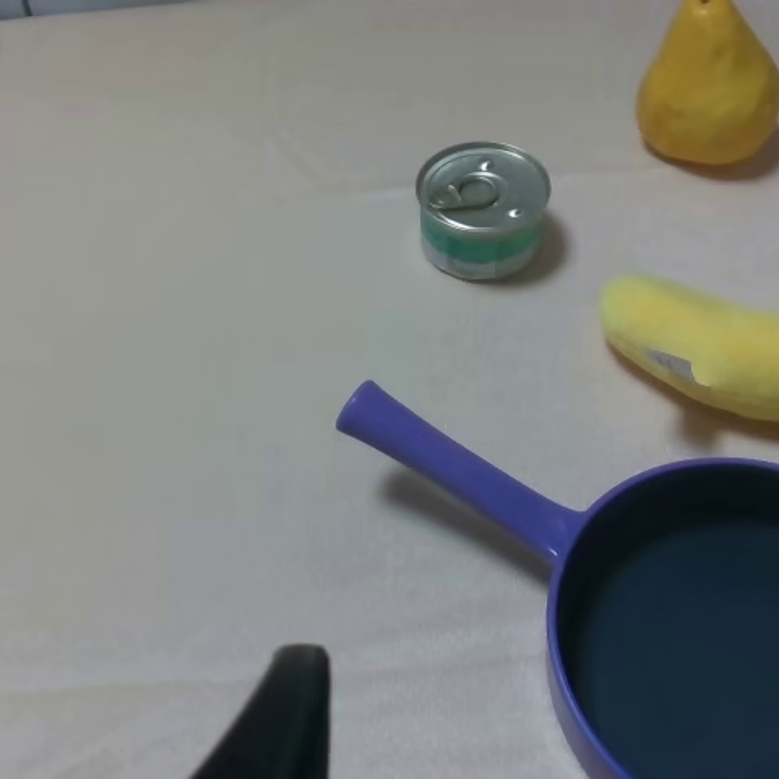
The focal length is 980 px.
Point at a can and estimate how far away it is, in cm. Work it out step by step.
Pixel: (482, 193)
Endpoints: (483, 143), (483, 278)
Size in the image = 278 - 143 = 135 px
Real size ~ 7.0 cm
Distance = focal length * real size / size in the image = 980 * 7.0 / 135 = 50.8 cm
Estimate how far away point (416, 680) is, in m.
0.366
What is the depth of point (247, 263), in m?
0.495
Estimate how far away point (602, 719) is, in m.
0.348
